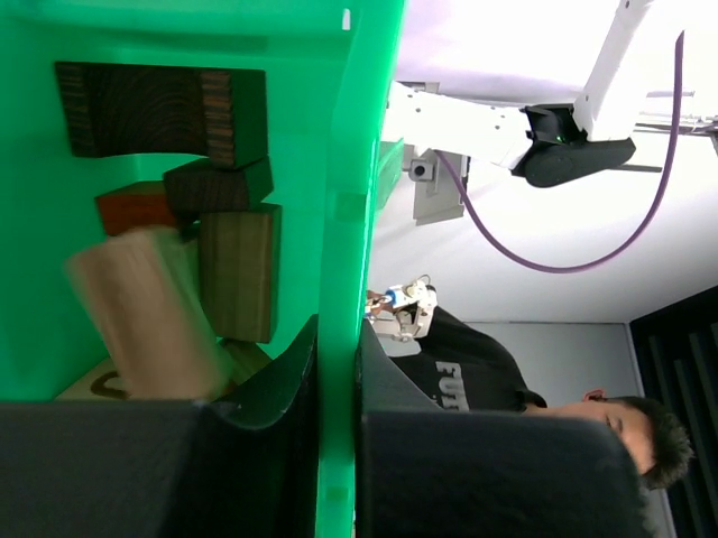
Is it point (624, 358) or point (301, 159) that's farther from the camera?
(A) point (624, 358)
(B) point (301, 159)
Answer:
(A)
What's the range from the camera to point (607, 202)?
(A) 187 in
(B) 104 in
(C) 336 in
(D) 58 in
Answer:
(D)
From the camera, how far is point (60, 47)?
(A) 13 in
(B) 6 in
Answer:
(B)
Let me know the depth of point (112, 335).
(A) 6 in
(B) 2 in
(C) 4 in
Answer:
(A)
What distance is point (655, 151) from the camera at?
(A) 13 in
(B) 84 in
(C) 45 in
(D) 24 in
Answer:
(C)
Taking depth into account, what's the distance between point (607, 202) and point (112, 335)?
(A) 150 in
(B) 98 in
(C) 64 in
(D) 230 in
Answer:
(C)
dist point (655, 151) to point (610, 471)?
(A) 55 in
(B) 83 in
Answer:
(A)
